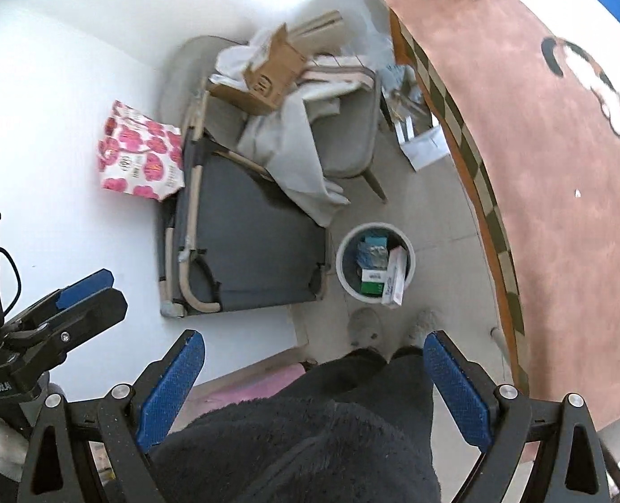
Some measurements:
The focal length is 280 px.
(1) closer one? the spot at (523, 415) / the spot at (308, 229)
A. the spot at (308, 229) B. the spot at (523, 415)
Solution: B.
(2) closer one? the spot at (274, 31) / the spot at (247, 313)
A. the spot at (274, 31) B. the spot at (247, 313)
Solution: A.
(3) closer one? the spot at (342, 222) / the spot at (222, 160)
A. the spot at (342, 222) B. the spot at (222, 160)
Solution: B.
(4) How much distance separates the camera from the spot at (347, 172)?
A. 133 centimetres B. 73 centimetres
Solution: B.
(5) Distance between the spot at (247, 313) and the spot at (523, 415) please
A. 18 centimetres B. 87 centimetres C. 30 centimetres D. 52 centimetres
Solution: B.
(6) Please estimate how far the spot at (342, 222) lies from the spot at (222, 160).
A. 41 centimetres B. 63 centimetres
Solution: B.
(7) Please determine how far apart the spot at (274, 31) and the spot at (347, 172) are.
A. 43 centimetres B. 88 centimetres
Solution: A.
